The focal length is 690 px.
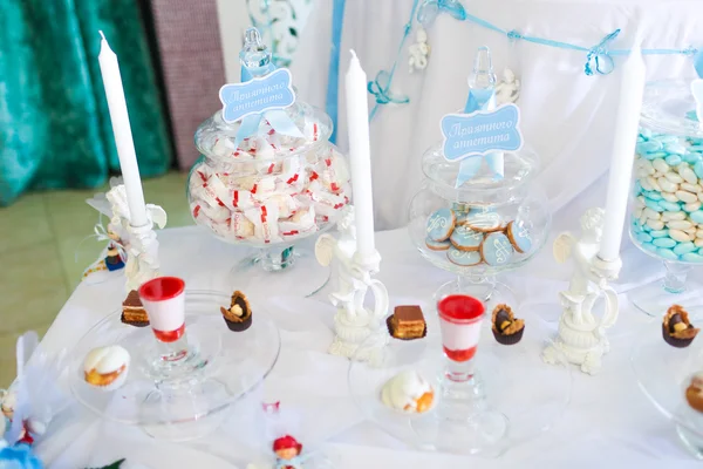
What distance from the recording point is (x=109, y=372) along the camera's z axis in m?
0.86

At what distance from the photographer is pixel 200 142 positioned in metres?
1.12

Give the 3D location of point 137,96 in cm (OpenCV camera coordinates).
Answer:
(-83, -53, 266)

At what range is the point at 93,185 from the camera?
2.75m

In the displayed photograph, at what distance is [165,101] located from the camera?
2.76m

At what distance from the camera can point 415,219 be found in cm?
111

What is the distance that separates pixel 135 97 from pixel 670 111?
2130 mm

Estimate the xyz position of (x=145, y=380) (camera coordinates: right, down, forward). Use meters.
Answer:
(-0.27, 0.19, 0.92)

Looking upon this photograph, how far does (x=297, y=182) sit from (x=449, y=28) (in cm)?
45

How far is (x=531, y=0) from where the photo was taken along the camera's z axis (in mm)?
1113

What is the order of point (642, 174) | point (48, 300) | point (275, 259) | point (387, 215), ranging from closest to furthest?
point (642, 174) → point (275, 259) → point (387, 215) → point (48, 300)

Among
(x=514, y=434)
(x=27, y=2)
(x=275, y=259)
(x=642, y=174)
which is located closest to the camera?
(x=514, y=434)

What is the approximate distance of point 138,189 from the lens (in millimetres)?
1005

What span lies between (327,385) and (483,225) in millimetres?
325

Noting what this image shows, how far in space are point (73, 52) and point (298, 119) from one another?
5.51 ft

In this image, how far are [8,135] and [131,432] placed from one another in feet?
6.61

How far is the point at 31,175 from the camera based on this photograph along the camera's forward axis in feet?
8.86

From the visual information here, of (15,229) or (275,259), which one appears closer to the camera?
(275,259)

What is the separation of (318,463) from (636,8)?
2.68 ft

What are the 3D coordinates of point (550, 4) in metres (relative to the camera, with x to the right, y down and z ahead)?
(0.32, -0.37, 1.10)

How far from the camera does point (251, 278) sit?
1.24 metres

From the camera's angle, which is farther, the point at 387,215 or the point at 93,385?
the point at 387,215

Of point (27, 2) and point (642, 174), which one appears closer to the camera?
point (642, 174)
